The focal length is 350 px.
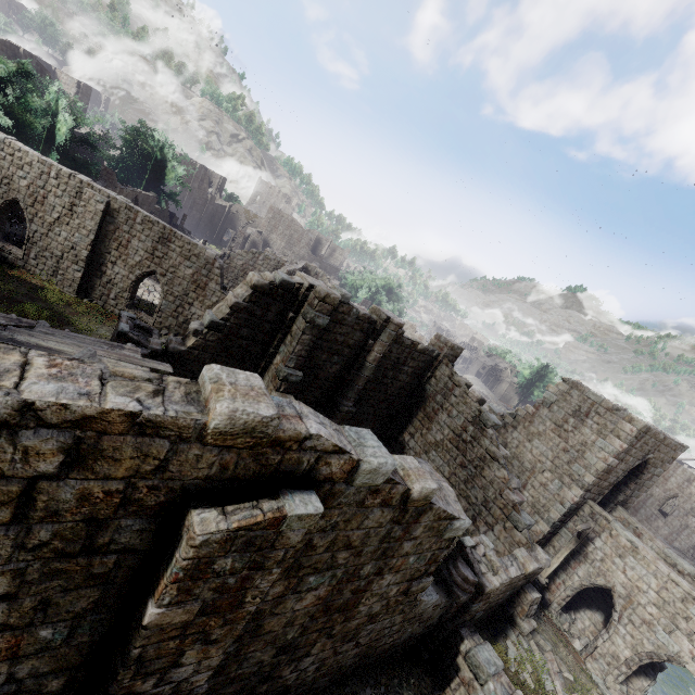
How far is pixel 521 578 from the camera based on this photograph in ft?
41.7

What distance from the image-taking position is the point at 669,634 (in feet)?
44.7

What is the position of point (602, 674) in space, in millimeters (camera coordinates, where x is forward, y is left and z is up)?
(14641, -10729, -13794)

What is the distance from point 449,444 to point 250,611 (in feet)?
48.1

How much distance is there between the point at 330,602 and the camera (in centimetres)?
620

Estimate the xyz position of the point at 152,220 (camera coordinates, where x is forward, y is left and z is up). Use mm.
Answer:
(20203, 11333, 7355)

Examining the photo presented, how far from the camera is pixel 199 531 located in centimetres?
316

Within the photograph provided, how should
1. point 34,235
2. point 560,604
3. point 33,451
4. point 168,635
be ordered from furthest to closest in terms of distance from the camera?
point 34,235 → point 560,604 → point 168,635 → point 33,451

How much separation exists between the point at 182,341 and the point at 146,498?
10564mm

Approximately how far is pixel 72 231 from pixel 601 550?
32.3 m

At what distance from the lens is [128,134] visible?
3875 cm

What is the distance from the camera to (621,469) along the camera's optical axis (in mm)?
16938

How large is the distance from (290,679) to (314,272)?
1435 inches

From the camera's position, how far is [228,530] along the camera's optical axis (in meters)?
3.30

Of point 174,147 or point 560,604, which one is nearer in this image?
point 560,604

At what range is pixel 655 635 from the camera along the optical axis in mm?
13914

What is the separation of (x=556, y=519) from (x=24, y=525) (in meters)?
20.4

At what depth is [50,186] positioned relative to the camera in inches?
775

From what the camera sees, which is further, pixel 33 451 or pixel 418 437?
pixel 418 437

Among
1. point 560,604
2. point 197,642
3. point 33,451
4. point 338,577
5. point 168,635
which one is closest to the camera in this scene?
point 33,451

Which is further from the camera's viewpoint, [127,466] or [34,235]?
[34,235]

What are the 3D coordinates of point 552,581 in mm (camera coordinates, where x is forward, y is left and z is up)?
(17312, -10198, -11659)

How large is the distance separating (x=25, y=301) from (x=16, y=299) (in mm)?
1113
